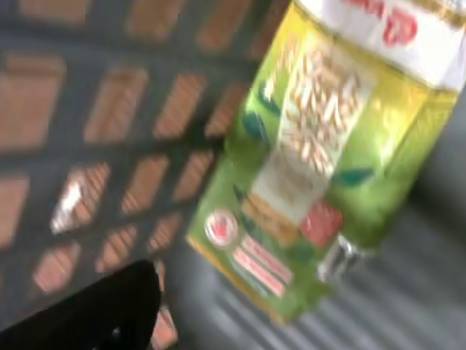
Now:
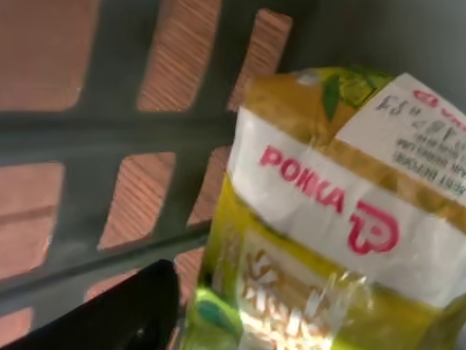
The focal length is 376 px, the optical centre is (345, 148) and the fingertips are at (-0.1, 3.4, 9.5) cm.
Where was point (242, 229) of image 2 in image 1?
[302, 37]
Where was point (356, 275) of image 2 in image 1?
[385, 60]
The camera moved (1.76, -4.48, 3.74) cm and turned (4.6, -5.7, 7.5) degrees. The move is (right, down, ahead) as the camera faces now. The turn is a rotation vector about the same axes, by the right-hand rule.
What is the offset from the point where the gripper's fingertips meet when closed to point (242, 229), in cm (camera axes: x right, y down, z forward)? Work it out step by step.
Same point in image 1: (302, 37)
Lens distortion: small
Without the rotation = (302, 37) rotated by (-4.6, 5.7, -7.5) degrees = (328, 74)
Disparity in y = 74 - 229 = -155 px
Pixels from centre = 74 - 148 = -74 px
Depth = (focal length * move down - pixels from centre * move ahead) / disparity = (376 * (-4.48) - (-74) * 3.74) / (-155) = (-1684.48 - (-276.76)) / (-155) = -1407.72 / (-155) = 9.1 cm
Right of the camera = (x - centre x) * depth / focal length = (242 - 345) * 9.1 / 376 = -2.5 cm
Down from the camera = (y - centre y) * depth / focal length = (229 - 148) * 9.1 / 376 = 2.0 cm
Offset = (right, down, depth) - fingertips = (-2.5, 2.0, 9.1) - (-0.1, 3.4, 9.5) = (-2.4, -1.4, -0.4) cm
Between the fingers? maybe
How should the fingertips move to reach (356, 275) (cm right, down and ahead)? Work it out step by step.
Same point in image 1: (385, 60)
Lens distortion: small
Without the rotation = (385, 60) rotated by (-4.6, 5.7, -7.5) degrees = (412, 83)
Disparity in y = 83 - 275 = -192 px
Pixels from centre = 83 - 148 = -65 px
Depth = (focal length * move down - pixels from centre * move ahead) / disparity = (376 * (-4.48) - (-65) * 3.74) / (-192) = (-1684.48 - (-243.1)) / (-192) = -1441.38 / (-192) = 7.5 cm
Right of the camera = (x - centre x) * depth / focal length = (356 - 345) * 7.5 / 376 = 0.2 cm
Down from the camera = (y - centre y) * depth / focal length = (275 - 148) * 7.5 / 376 = 2.5 cm
Offset = (right, down, depth) - fingertips = (0.2, 2.5, 7.5) - (-0.1, 3.4, 9.5) = (0.3, -0.9, -2.0) cm
Between the fingers? maybe
